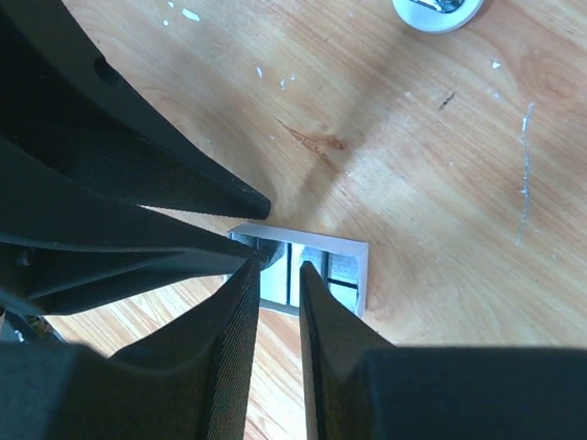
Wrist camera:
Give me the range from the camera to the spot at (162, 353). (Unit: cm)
roughly 7.3 centimeters
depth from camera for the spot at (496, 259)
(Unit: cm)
roughly 14.8 centimeters
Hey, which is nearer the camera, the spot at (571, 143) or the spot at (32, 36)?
the spot at (32, 36)
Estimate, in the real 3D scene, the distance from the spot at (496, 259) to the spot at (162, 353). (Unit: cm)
roughly 11.7 centimeters
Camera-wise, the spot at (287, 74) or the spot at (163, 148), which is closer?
the spot at (163, 148)
